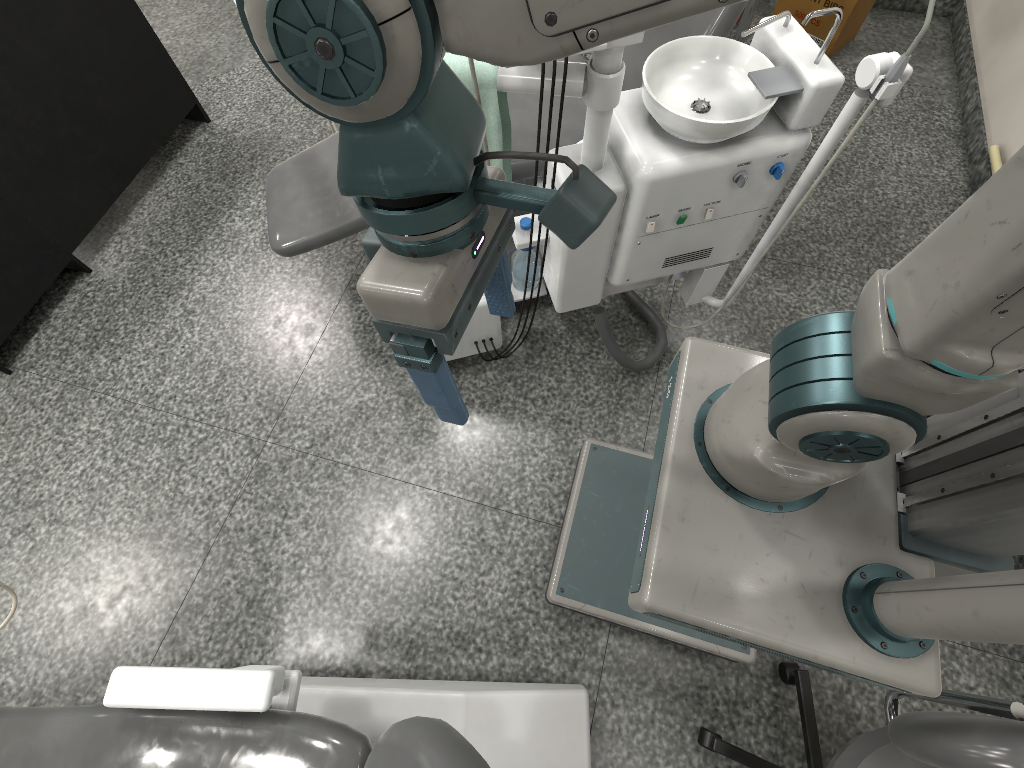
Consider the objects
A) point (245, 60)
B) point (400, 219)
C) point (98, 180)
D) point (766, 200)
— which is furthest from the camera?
point (245, 60)

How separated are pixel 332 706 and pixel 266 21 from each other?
4.512 ft

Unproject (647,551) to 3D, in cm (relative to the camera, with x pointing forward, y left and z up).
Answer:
(55.9, -15.3, -18.9)

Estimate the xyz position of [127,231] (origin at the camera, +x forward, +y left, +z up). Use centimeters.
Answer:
(204.6, 159.0, 63.1)

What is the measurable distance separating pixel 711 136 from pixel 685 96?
176 mm

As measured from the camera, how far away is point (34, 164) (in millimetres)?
1686

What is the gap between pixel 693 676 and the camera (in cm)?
132.8

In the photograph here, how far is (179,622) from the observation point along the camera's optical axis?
1416 mm

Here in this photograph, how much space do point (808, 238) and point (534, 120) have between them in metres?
1.210

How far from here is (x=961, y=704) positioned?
0.789 meters

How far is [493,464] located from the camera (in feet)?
5.213

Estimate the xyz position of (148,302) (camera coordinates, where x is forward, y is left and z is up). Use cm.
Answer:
(189.2, 139.0, 31.2)

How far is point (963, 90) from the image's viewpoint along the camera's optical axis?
224.4cm

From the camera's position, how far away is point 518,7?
16.3cm

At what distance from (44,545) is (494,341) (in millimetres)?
1518

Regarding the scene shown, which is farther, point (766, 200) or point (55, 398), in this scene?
point (55, 398)

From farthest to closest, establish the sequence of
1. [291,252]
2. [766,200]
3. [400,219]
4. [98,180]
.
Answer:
[98,180] > [291,252] > [766,200] > [400,219]

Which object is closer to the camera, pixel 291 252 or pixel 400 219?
pixel 400 219

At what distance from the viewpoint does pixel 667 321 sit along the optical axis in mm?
1678

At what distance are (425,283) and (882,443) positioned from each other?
15.23 inches

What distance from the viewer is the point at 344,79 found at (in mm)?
177

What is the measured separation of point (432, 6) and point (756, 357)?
59.5cm
